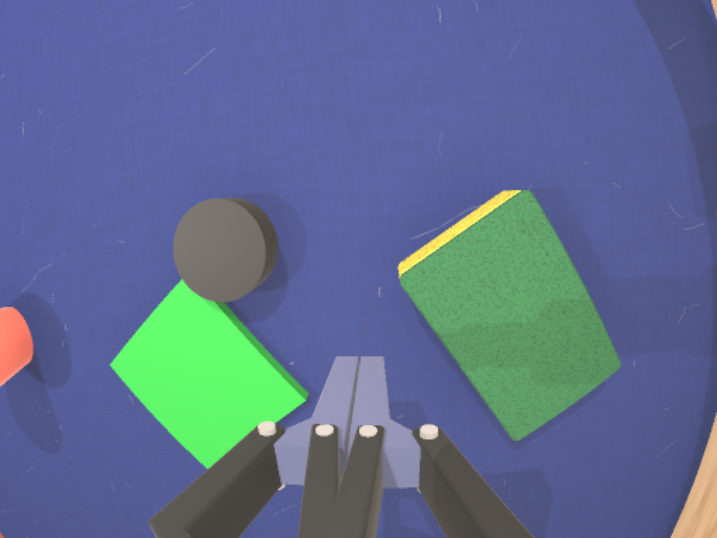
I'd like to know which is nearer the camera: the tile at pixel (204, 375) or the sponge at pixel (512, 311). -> the sponge
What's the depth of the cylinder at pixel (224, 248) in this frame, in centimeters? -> 17.9 cm
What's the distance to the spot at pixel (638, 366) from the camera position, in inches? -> 7.7 in
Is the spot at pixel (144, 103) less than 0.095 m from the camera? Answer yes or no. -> no
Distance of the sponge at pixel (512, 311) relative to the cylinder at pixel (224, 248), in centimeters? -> 13.6 cm
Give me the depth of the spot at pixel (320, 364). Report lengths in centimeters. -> 20.8 cm
